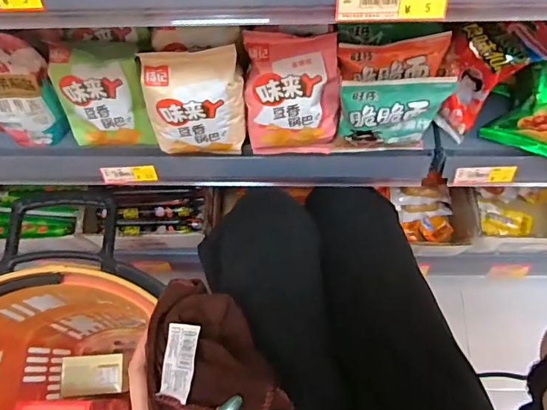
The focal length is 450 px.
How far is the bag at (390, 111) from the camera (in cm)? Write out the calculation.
Edge pixels: (340, 91), (457, 87)
True size ≈ 12.1 cm
Size in the image = √((457 − 340)² + (91 − 87)²) = 117 px
Depth = focal length × true size / size in the image = 450 × 12.1 / 117 = 46.5 cm
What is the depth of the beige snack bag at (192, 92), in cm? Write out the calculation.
Edge pixels: (192, 51), (192, 153)
True size ≈ 10.3 cm
Size in the image = 153 − 51 = 102 px
Depth = focal length × true size / size in the image = 450 × 10.3 / 102 = 45.4 cm
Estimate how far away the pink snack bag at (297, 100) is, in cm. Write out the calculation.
Edge pixels: (282, 32), (282, 152)
True size ≈ 12.6 cm
Size in the image = 152 − 32 = 120 px
Depth = focal length × true size / size in the image = 450 × 12.6 / 120 = 47.2 cm
